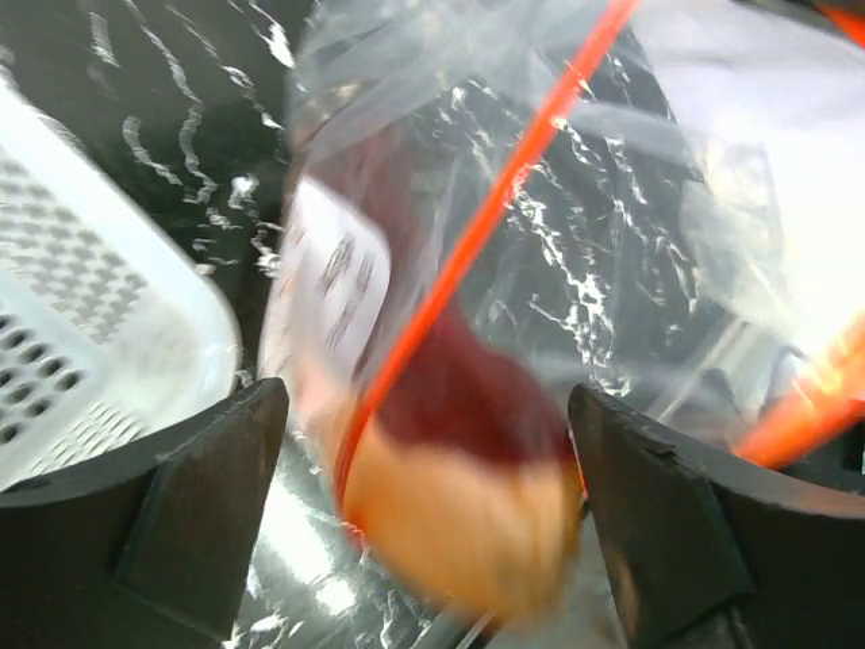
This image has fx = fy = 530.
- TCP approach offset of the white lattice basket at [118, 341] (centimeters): 6
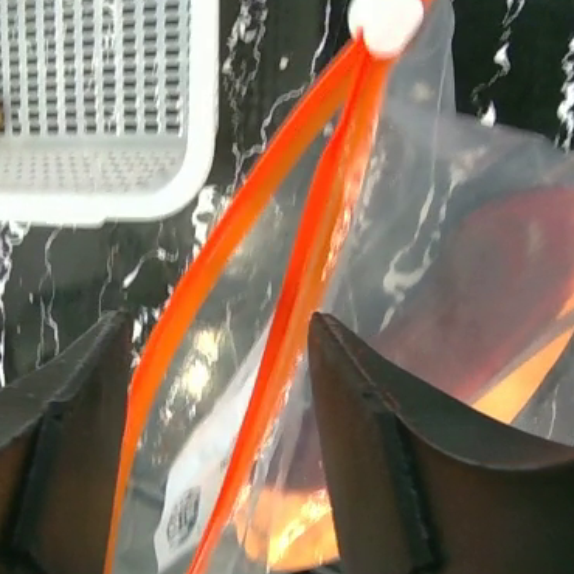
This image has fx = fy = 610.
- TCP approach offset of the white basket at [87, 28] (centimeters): 30
